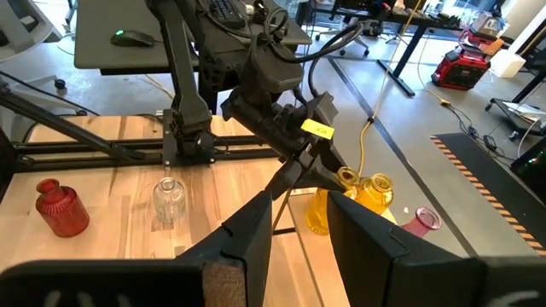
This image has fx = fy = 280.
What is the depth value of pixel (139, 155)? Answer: 26.0 in from the camera.
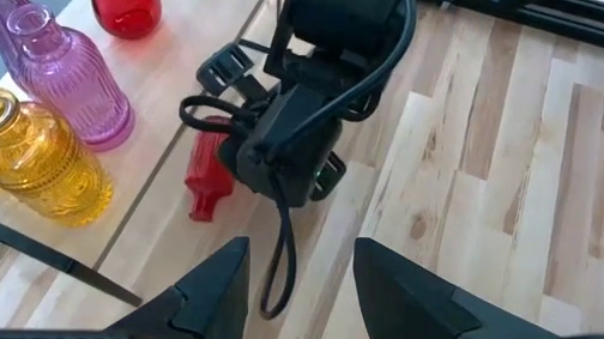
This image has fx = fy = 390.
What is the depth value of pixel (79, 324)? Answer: 16.0 in from the camera.
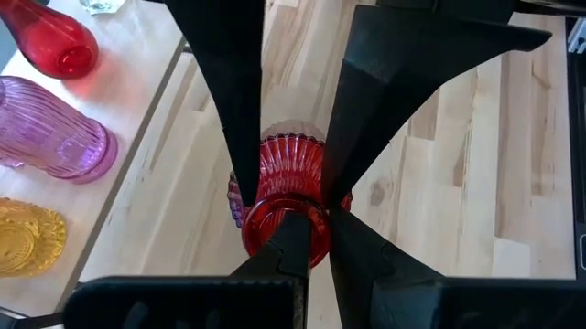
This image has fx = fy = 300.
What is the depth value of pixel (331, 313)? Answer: 14.5 in from the camera.
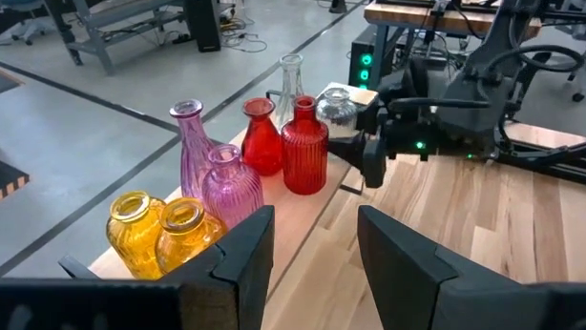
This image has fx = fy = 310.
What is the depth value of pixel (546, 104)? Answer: 93.9 in from the camera.
